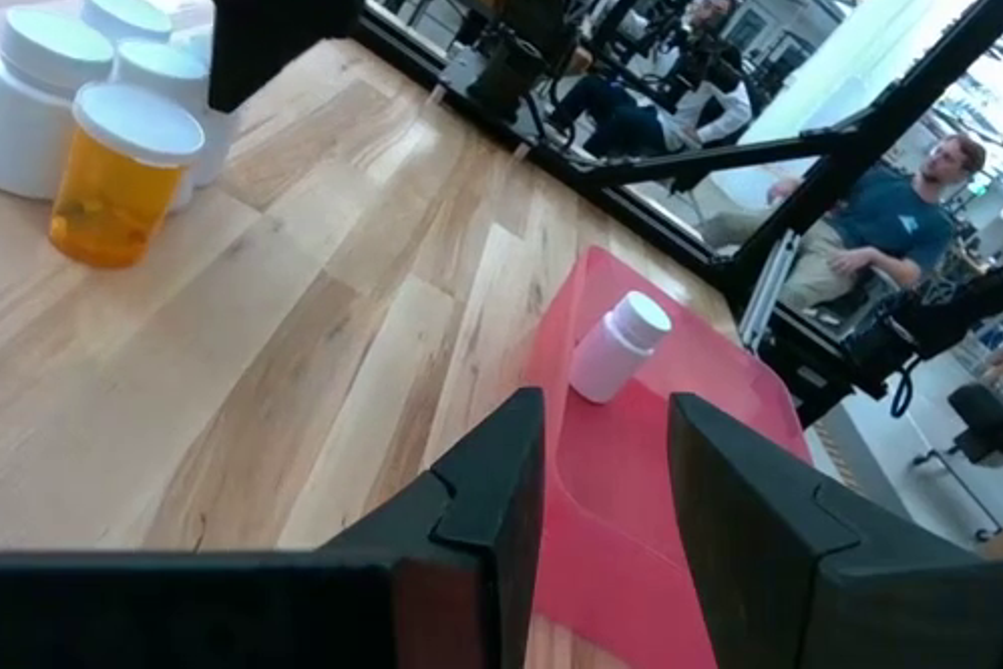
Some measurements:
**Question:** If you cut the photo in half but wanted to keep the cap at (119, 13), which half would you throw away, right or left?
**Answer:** right

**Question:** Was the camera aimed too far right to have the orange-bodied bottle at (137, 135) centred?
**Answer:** yes

